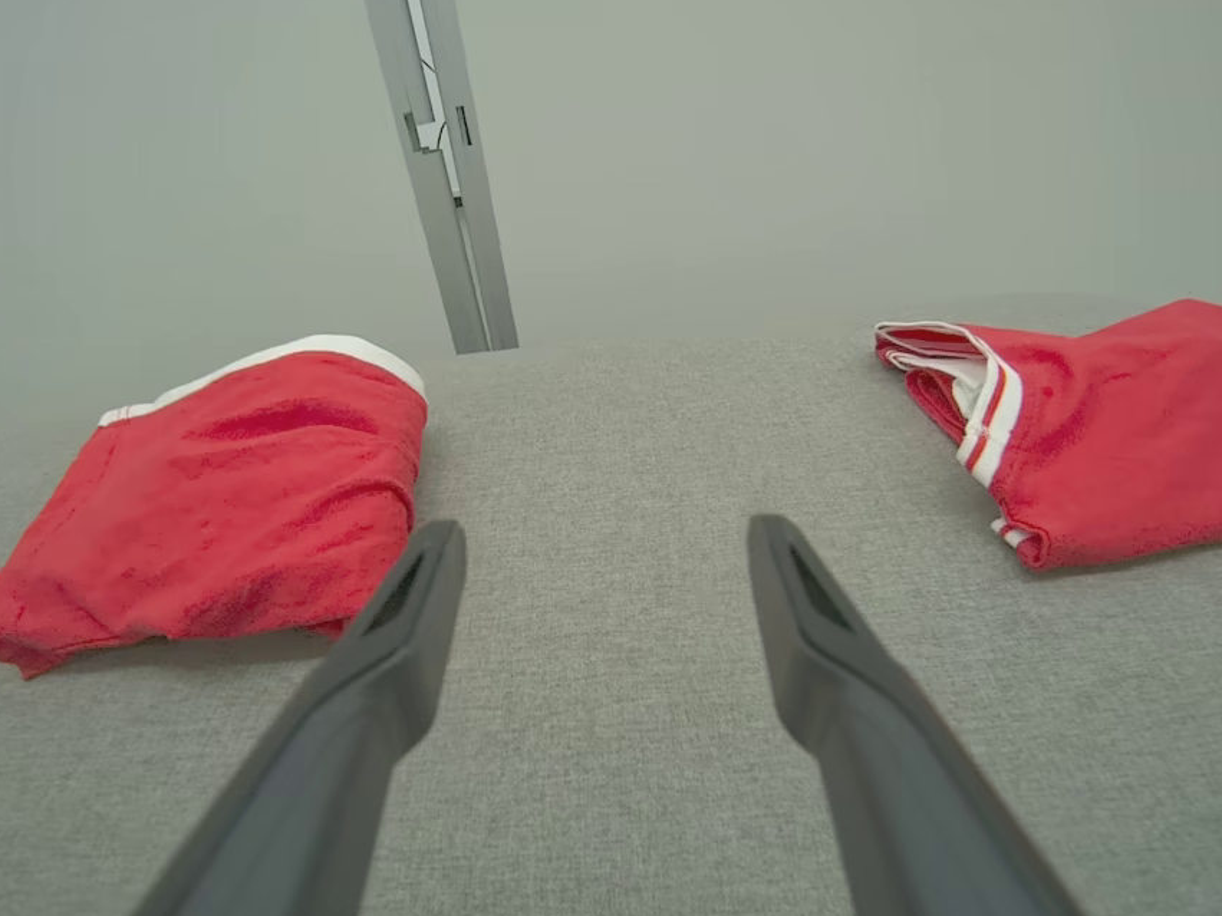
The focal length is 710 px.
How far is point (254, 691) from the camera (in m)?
0.248
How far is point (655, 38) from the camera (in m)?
0.641
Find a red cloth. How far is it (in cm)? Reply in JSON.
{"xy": [218, 527], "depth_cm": 26.5}
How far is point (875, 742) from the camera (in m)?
0.071
